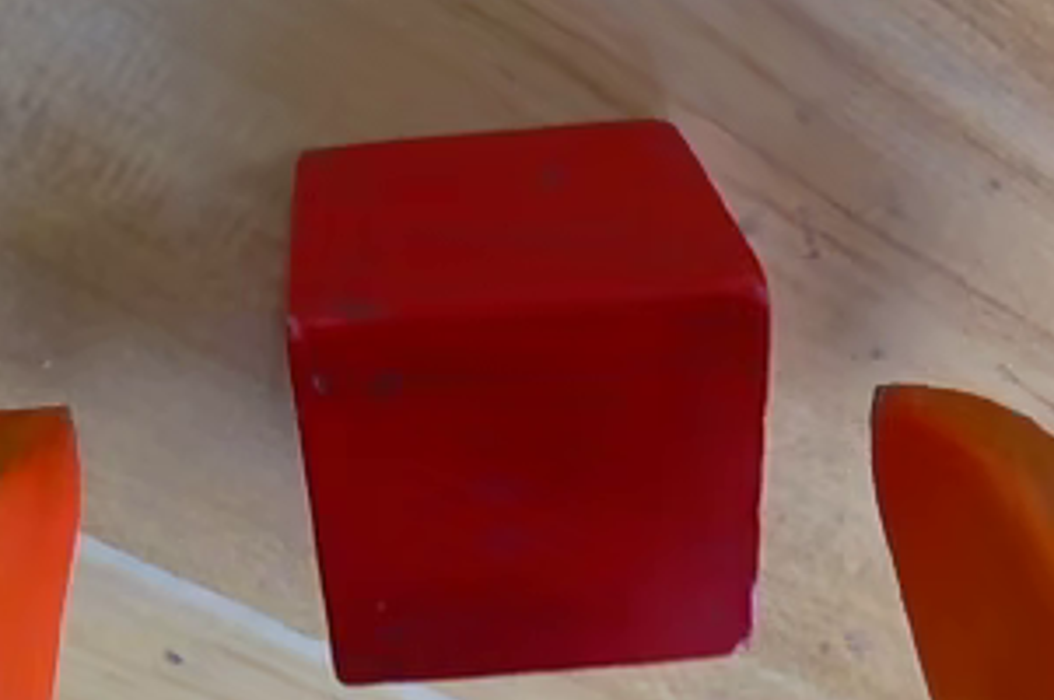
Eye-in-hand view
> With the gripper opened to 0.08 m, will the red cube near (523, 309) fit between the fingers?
Yes.
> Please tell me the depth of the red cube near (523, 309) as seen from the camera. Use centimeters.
I'd say 11.1 cm.
